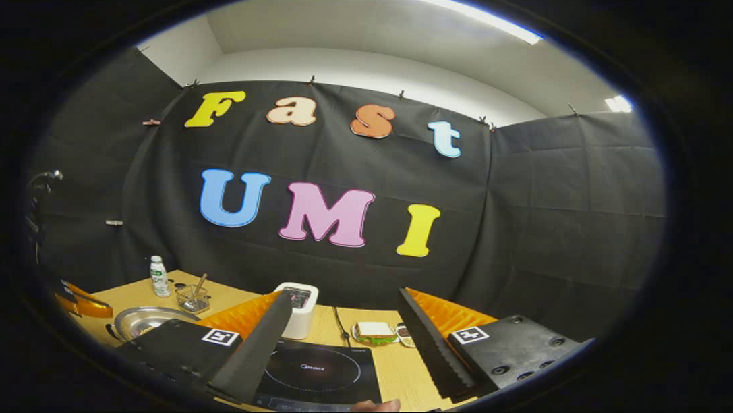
Q1. Estimate the true distance between the point at (x=275, y=88) and the point at (x=400, y=155).
A1. 30.7 in

Q2. Which is farther away in this picture, the point at (x=357, y=260) or the point at (x=477, y=126)?
A2. The point at (x=477, y=126)

Q3. Estimate the distance from the camera to the point at (x=275, y=88).
A3. 32.0 in

Q4. What distance is the point at (x=425, y=308) from the camera at?
A4. 4.1 in

Q5. What distance separates the point at (x=359, y=305) from the camera?
A5. 33.6 in

Q6. how far apart the point at (x=425, y=308) and the point at (x=357, y=260)
A6. 30.7 in

Q7. For this image, determine the depth of the point at (x=400, y=155).
A7. 35.5 in

